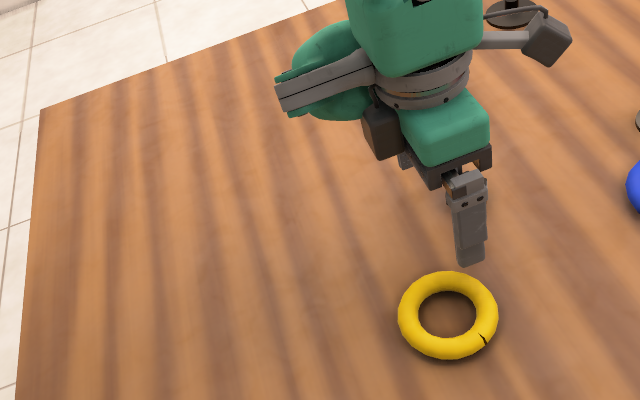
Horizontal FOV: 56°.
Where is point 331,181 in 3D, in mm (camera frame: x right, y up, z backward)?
(11, 18, -595)

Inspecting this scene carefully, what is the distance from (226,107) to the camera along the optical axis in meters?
0.721

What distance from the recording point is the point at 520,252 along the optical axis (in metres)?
0.489

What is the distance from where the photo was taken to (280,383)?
18.09 inches

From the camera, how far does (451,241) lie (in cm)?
51.2

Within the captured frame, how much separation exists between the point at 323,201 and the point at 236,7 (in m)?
2.175

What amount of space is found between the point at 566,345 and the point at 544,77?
1.018 feet

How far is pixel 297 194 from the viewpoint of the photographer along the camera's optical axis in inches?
23.36

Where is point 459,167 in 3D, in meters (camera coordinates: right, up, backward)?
(0.092, 0.021, -0.397)

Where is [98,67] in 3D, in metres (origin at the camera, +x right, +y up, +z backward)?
(-0.915, 0.547, -2.483)

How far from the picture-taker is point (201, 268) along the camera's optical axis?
55.7 cm

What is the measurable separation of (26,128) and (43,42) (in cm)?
67.0

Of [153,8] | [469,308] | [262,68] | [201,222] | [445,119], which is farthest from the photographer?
[153,8]

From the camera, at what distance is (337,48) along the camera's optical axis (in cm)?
40.5

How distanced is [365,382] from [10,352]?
1422mm

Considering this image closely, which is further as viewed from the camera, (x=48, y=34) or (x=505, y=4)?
(x=48, y=34)

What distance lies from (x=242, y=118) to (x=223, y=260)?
0.679ft

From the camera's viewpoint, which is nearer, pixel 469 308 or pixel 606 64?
pixel 469 308

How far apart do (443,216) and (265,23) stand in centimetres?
204.1

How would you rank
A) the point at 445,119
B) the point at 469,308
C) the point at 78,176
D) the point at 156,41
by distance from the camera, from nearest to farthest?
the point at 445,119 < the point at 469,308 < the point at 78,176 < the point at 156,41

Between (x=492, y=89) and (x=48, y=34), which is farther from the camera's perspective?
(x=48, y=34)

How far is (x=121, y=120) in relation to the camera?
0.754 meters

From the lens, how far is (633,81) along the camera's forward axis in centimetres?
59.3
